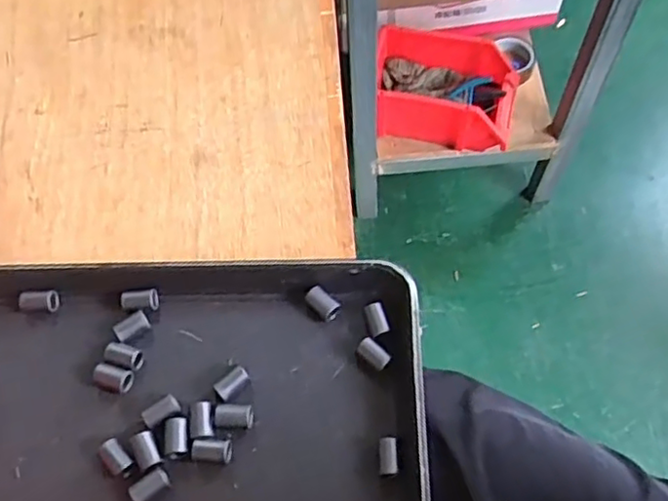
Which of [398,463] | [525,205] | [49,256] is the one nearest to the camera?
[398,463]

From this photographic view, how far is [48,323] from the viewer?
1.367ft

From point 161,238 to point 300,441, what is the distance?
16.9 cm

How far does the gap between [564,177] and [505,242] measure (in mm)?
166

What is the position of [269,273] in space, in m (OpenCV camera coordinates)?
(-0.041, 0.015, 0.409)

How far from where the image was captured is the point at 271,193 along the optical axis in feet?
1.49

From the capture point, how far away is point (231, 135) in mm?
479

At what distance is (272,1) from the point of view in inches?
21.47

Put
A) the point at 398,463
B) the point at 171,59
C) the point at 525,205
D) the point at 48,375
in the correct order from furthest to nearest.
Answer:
the point at 525,205, the point at 171,59, the point at 48,375, the point at 398,463

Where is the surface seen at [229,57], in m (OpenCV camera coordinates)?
(-0.084, -0.156, 0.519)

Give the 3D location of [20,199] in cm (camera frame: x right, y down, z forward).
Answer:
(-22.5, -3.7, 46.4)

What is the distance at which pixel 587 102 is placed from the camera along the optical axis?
40.20 inches

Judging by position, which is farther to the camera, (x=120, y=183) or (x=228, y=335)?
(x=120, y=183)

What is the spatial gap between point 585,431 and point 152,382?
95.3cm

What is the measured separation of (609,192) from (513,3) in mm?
410

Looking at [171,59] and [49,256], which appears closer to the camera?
[49,256]

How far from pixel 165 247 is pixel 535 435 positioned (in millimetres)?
275

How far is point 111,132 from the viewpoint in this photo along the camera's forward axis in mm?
487

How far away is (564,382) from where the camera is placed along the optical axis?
112.9 centimetres

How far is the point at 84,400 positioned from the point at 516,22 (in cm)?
103.6

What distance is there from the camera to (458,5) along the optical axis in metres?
1.15

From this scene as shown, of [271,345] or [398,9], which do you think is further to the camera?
[398,9]

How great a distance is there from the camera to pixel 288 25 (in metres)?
0.53
